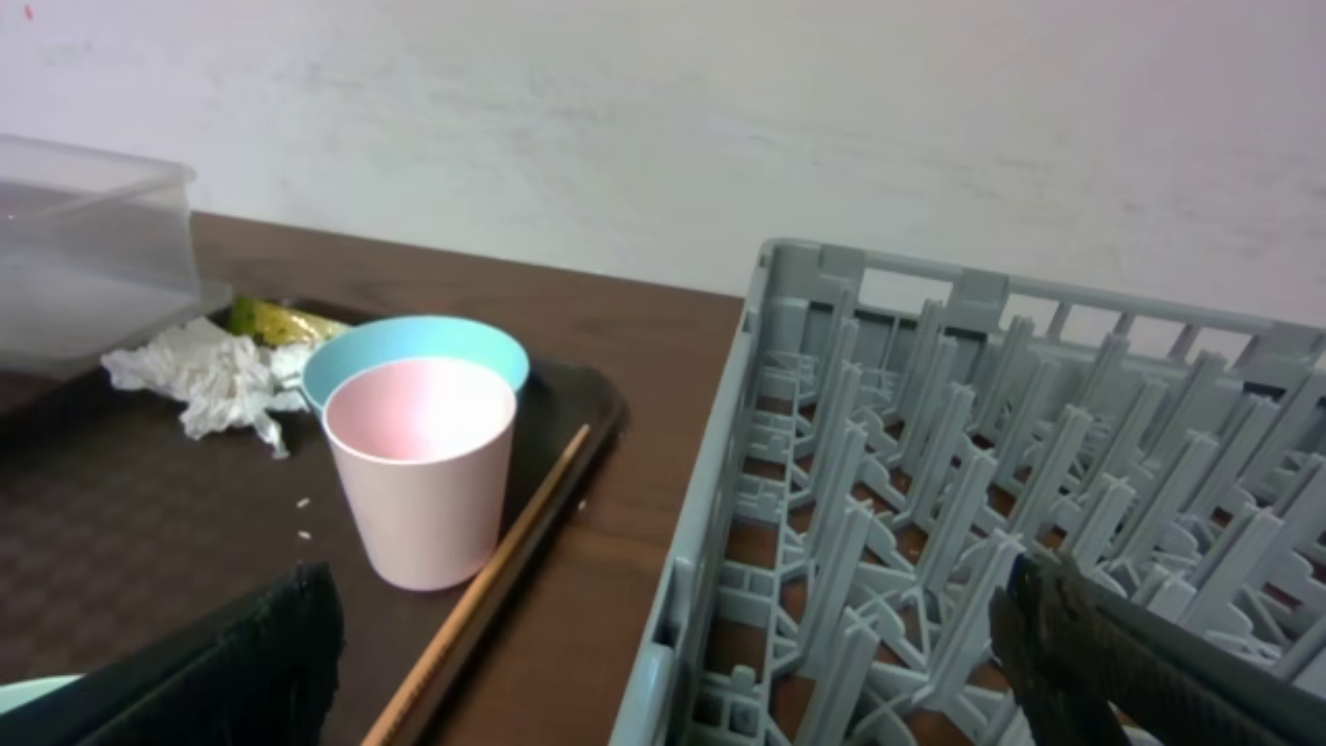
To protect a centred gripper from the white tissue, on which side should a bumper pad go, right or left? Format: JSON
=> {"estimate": "left"}
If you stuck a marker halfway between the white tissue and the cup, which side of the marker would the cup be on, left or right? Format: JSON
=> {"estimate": "right"}
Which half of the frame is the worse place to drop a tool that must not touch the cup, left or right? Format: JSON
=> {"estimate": "left"}
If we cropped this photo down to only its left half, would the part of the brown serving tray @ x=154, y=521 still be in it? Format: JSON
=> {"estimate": "yes"}
